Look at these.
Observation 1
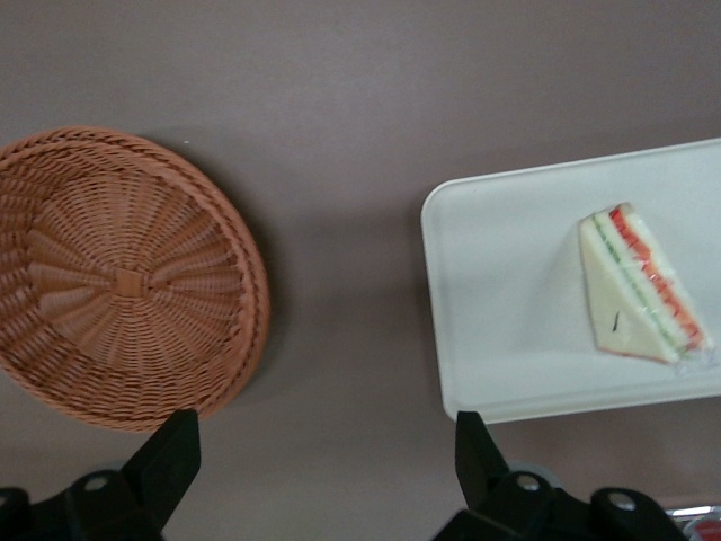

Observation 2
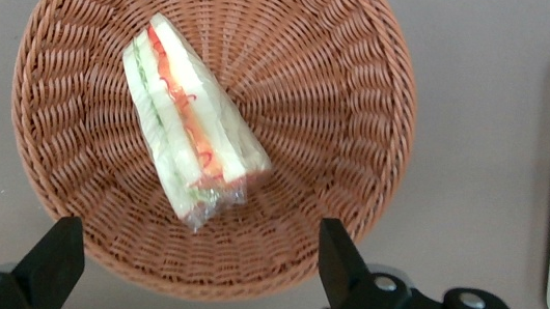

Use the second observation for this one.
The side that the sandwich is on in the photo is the left.
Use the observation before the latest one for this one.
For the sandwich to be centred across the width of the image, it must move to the left.
